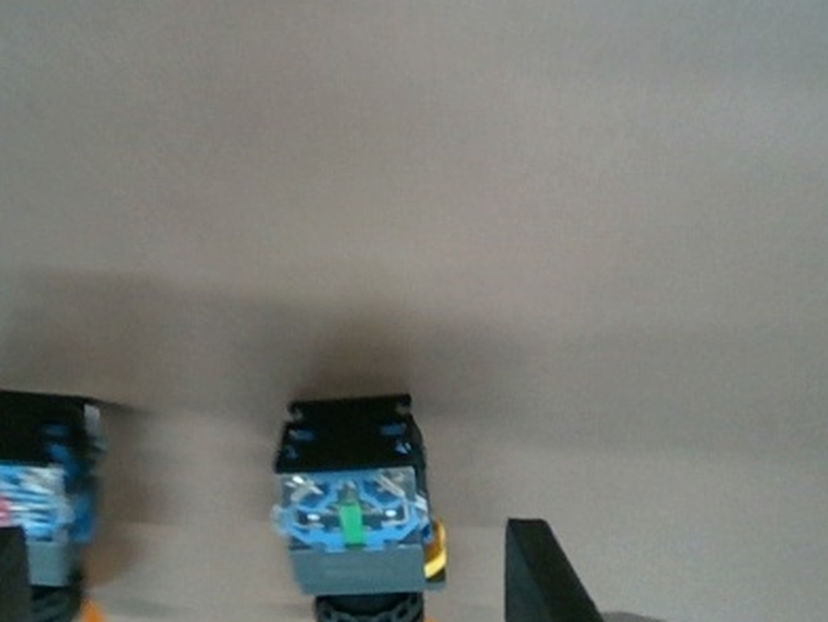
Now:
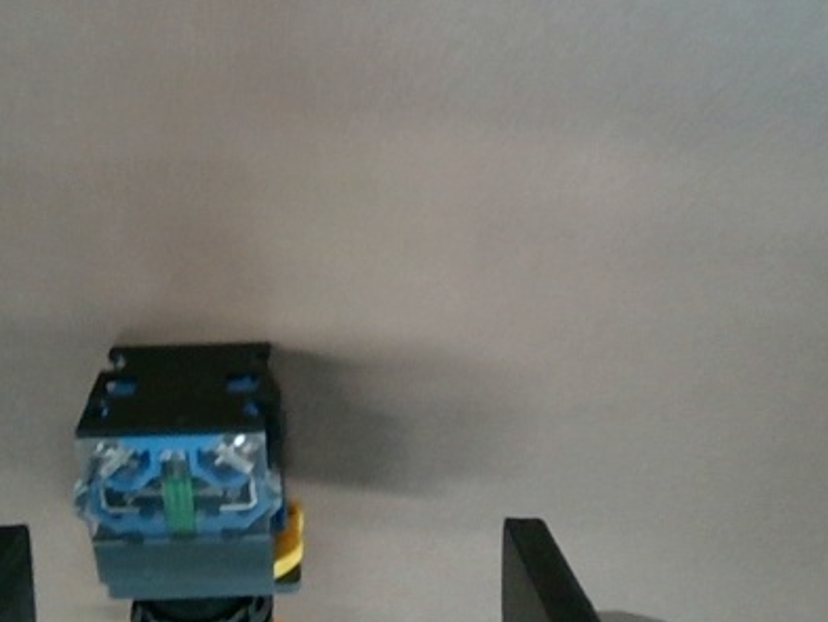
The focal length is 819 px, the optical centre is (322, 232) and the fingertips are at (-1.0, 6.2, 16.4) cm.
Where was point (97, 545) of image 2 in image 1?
[292, 553]
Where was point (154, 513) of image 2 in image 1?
[333, 528]
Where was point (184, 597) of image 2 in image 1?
[357, 593]
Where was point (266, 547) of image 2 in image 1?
[417, 553]
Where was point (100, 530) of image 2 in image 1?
[293, 542]
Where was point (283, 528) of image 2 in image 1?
[430, 539]
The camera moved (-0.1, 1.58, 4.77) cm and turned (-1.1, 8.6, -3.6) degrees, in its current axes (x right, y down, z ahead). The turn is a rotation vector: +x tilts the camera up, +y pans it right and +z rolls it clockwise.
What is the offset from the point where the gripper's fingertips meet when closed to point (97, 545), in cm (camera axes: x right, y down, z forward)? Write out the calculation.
Match in image 1: (292, 553)
Lens distortion: small
With the camera's turn undone = (292, 553) rotated by (1.1, -8.6, 3.6) degrees = (148, 534)
Disparity in x = 148 - 97 = 51 px
Pixels from centre = 148 - 322 = -174 px
Depth = (focal length * move right - pixels from centre * move ahead) / disparity = (819 * (-0.1) - (-174) * 4.77) / 51 = (-81.9 - (-829.98)) / 51 = 748.08 / 51 = 14.7 cm
Right of the camera = (x - centre x) * depth / focal length = (97 - 322) * 14.7 / 819 = -4.0 cm
Down from the camera = (y - centre y) * depth / focal length = (545 - 232) * 14.7 / 819 = 5.6 cm
Offset = (right, down, depth) - fingertips = (-4.0, 5.6, 14.7) - (-1.0, 6.2, 16.4) = (-3.0, -0.6, -1.7) cm
Is that point where the fingertips would close? maybe
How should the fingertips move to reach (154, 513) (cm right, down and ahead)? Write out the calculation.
Match in image 1: (333, 528)
Lens distortion: small
With the camera's turn undone = (333, 528) rotated by (1.1, -8.6, 3.6) degrees = (191, 510)
Disparity in x = 191 - 154 = 37 px
Pixels from centre = 191 - 322 = -131 px
Depth = (focal length * move right - pixels from centre * move ahead) / disparity = (819 * (-0.1) - (-131) * 4.77) / 37 = (-81.9 - (-624.87)) / 37 = 542.97 / 37 = 14.7 cm
Right of the camera = (x - centre x) * depth / focal length = (154 - 322) * 14.7 / 819 = -3.0 cm
Down from the camera = (y - centre y) * depth / focal length = (513 - 232) * 14.7 / 819 = 5.0 cm
Offset = (right, down, depth) - fingertips = (-3.0, 5.0, 14.7) - (-1.0, 6.2, 16.4) = (-2.0, -1.2, -1.7) cm
Is that point where the fingertips would close? maybe
